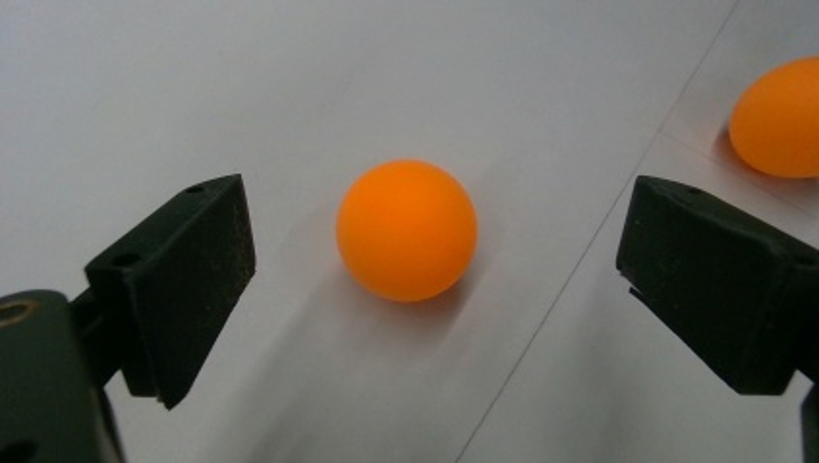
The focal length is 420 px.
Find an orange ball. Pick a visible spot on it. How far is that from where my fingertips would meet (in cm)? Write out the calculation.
Where the fingertips would meet: at (427, 213), depth ≈ 10.8 cm
Orange ball: at (408, 220), depth ≈ 10.2 cm
Forward = object depth - fingertip depth = 10.2 - 10.8 = -0.6 cm
Right of the fingertips ≈ -0.5 cm
Down from the fingertips ≈ 0.2 cm
Total distance = √(forward² + right² + down²) = √((-0.6)² + (-0.5)² + 0.2²) = 0.8 cm
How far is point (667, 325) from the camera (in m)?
0.08
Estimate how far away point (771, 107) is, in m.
0.14
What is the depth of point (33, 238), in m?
0.13
